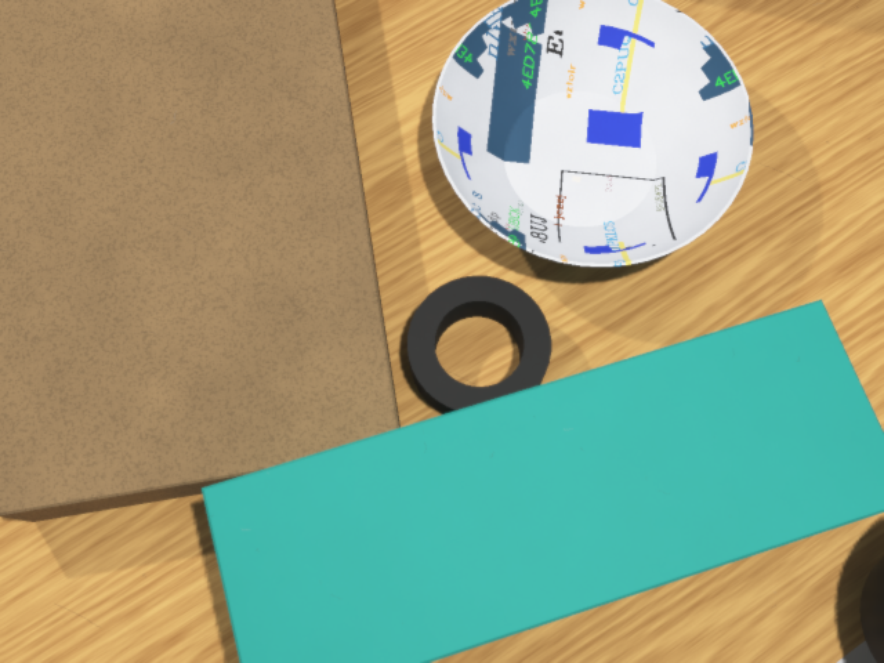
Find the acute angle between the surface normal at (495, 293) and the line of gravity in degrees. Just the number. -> 0
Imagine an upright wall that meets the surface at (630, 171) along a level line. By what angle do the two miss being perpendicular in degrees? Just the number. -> 0
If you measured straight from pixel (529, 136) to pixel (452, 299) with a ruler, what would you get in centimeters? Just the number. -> 8.3
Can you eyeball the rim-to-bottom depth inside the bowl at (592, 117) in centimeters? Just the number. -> 3.0
